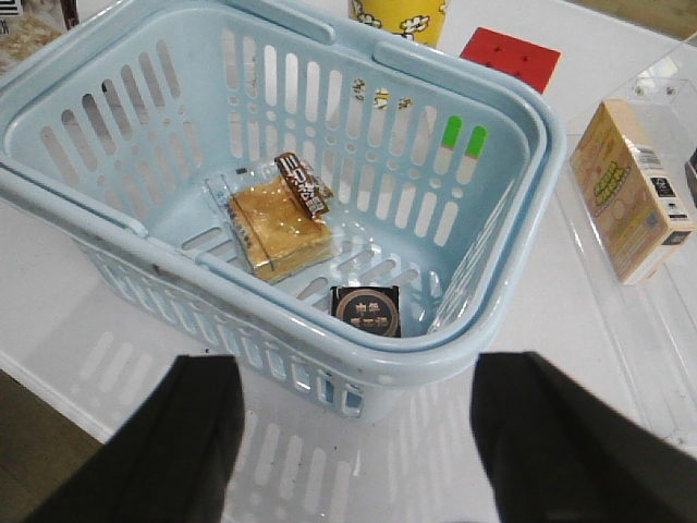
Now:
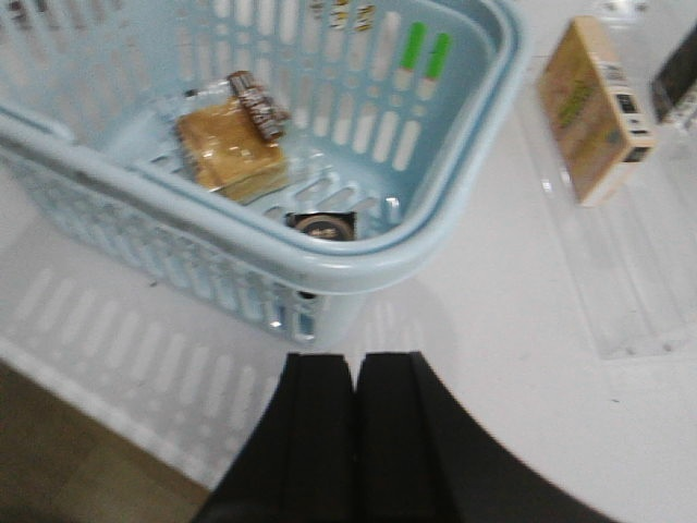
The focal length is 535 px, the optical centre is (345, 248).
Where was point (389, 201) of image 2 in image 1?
[430, 274]
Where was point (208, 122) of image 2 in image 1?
[258, 200]
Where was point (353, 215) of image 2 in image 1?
[395, 289]
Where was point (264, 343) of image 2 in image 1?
[310, 413]
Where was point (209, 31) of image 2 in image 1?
[258, 116]
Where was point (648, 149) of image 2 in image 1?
[688, 233]
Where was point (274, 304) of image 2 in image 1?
[323, 379]
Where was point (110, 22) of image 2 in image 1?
[174, 110]
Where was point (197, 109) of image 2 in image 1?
[248, 187]
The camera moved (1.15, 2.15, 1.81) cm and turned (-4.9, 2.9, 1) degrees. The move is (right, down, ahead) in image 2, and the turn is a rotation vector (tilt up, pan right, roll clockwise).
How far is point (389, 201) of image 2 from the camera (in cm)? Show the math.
Same point in image 1: (430, 274)
Lens distortion: small
Without the rotation = (430, 274) rotated by (4.9, -2.9, -1) degrees = (402, 227)
Shift in y = 227 - 201 = 26 px
Pixels from centre = 227 - 248 = -21 px
Depth = (focal length × move down - pixels from centre × move ahead) / shift = (535 × 2.15 - (-21) × 1.81) / 26 = (1150.25 - (-38.01)) / 26 = 1188.26 / 26 = 45.7 cm
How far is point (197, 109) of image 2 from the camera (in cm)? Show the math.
Same point in image 1: (248, 187)
Lens distortion: small
Without the rotation = (248, 187) rotated by (4.9, -2.9, -1) degrees = (217, 141)
Shift in y = 141 - 109 = 32 px
Pixels from centre = 141 - 248 = -107 px
Depth = (focal length × move down - pixels from centre × move ahead) / shift = (535 × 2.15 - (-107) × 1.81) / 32 = (1150.25 - (-193.67)) / 32 = 1343.92 / 32 = 42.0 cm
